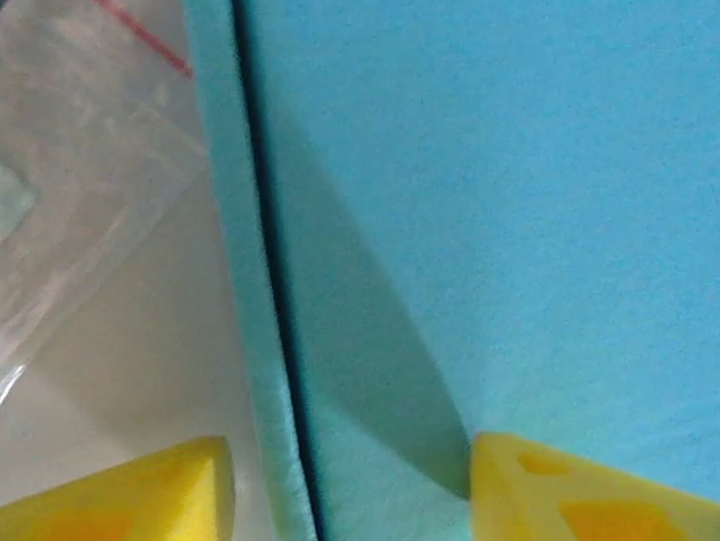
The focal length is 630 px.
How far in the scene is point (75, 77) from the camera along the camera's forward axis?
89 millimetres

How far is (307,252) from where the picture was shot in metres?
0.089

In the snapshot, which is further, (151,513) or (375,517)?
(375,517)

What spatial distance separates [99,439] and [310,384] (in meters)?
0.038

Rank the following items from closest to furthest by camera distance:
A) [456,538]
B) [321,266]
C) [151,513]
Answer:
[151,513], [321,266], [456,538]

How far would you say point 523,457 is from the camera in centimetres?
8.4

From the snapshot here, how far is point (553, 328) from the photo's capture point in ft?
0.330

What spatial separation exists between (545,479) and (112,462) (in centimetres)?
6.9

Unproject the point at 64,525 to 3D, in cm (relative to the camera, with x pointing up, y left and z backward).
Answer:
(-2.9, 3.3, -7.0)

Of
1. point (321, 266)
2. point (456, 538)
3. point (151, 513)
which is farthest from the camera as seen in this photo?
point (456, 538)

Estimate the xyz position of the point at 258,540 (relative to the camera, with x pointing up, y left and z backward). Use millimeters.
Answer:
(-49, 19, -116)

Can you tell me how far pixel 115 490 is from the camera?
7.5 cm

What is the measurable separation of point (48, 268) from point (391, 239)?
5.2 centimetres

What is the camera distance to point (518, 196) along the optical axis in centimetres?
9.4

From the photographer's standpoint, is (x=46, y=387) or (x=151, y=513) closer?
(x=151, y=513)

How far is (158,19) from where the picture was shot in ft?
0.300

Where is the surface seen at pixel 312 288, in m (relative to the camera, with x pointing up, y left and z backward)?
(-0.003, 0.007, -0.091)

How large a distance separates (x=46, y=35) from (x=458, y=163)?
0.205 ft

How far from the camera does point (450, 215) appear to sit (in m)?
0.092

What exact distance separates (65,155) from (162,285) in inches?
0.98

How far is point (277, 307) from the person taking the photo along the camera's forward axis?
0.090m

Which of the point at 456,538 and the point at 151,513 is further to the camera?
the point at 456,538
